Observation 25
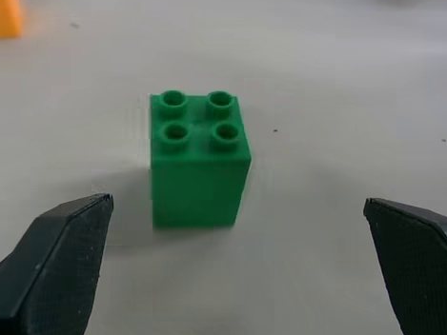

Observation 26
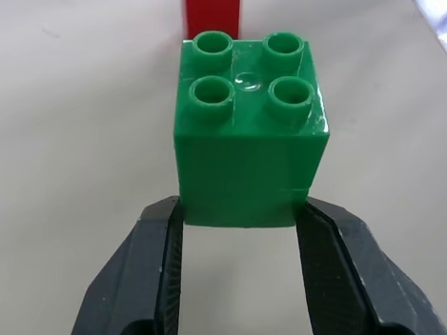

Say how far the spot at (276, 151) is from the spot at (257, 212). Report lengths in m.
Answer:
~0.021 meters.
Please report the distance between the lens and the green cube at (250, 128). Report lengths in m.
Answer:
~0.078 meters.
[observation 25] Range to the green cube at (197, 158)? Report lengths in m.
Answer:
~0.117 meters.
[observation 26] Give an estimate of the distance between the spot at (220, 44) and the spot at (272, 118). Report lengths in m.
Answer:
~0.025 meters.
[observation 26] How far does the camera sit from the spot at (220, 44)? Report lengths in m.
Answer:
~0.091 meters.
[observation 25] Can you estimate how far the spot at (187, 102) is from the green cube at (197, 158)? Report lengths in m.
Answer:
~0.025 meters.
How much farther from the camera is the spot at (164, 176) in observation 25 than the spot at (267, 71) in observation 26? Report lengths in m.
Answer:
0.032 meters.
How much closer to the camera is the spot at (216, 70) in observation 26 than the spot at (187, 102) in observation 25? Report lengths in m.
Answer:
0.045 meters.
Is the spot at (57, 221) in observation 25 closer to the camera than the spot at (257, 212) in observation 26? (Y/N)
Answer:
Y.
